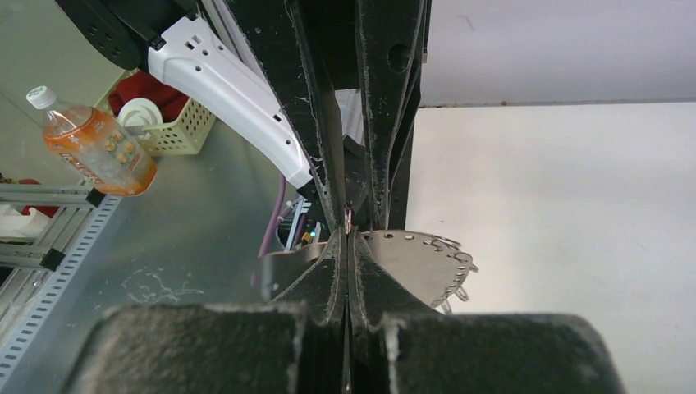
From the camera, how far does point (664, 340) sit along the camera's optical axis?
0.361m

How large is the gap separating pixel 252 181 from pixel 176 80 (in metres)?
0.264

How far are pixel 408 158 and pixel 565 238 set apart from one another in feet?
0.801

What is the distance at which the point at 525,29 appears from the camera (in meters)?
0.544

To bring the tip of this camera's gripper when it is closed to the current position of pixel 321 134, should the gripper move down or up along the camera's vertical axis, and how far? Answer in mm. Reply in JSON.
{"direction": "up", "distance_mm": 41}

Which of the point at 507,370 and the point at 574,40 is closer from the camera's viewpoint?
the point at 507,370

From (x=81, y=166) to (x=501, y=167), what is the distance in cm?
64.1

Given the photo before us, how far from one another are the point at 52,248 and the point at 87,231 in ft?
0.173

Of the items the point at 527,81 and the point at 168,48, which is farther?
the point at 527,81

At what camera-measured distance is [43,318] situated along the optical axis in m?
0.508

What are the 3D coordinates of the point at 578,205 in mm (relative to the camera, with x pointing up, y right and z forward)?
(-11, 301, 465)

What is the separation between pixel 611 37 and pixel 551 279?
1.289 feet

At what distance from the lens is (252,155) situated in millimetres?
626

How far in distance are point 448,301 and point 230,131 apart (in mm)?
498

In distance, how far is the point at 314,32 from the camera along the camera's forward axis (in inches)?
5.42

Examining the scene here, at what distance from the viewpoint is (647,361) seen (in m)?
0.353

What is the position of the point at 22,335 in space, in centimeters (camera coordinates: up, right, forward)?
(-19.6, -46.5, 49.7)

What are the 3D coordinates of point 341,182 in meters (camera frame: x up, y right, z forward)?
(0.006, -0.004, 0.154)

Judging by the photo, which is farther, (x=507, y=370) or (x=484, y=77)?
(x=484, y=77)

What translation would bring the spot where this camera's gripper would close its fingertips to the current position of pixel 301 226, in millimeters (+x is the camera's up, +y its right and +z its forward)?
(-26, -71, 376)

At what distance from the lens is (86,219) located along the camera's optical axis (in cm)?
61.1

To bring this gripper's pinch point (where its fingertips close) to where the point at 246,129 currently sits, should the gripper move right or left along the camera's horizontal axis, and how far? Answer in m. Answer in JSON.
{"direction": "left", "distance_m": 0.107}

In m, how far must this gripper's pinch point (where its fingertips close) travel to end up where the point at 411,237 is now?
0.033

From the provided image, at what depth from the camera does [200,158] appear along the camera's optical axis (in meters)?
0.647

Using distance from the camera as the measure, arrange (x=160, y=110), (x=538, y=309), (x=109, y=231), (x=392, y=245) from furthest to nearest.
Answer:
(x=160, y=110), (x=109, y=231), (x=538, y=309), (x=392, y=245)

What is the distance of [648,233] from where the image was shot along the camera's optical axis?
42.7 cm

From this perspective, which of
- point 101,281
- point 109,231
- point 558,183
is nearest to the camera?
point 558,183
